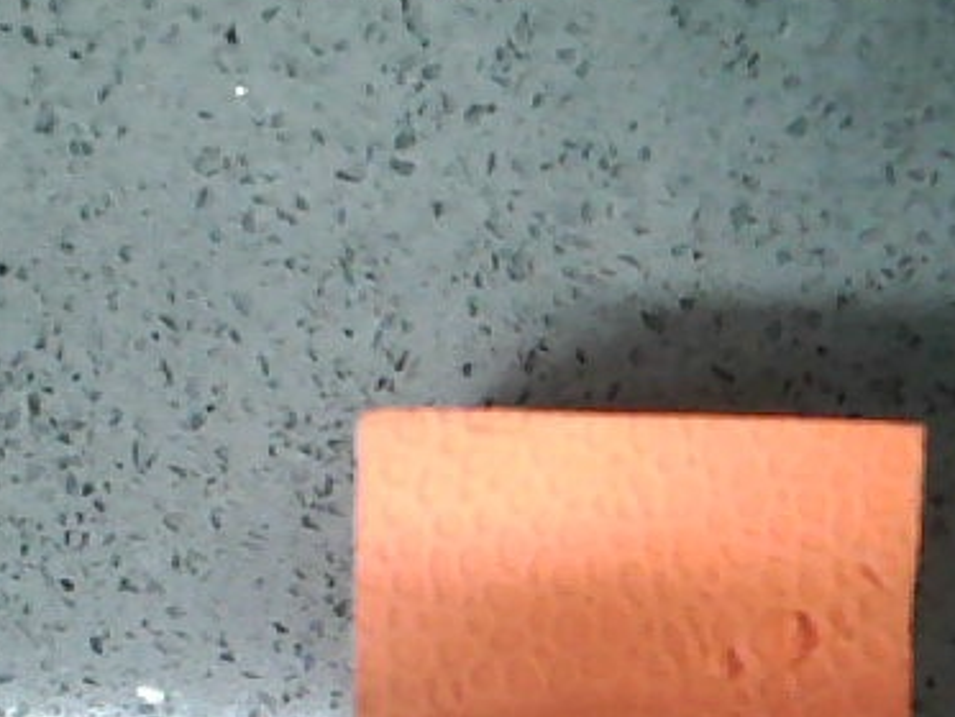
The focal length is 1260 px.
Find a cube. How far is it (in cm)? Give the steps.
Pixel: (638, 692)
Edge pixels: (357, 684), (912, 705)
Apparent span = sqrt((912 - 357)^2 + (705 - 684)^2) = 555 px
Physical span: about 5.9 cm
Distance = focal length * physical span / apparent span = 1260 * 5.9 / 555 = 13.4 cm
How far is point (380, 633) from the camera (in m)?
0.13
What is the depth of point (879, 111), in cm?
18.9
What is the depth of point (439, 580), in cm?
13.3
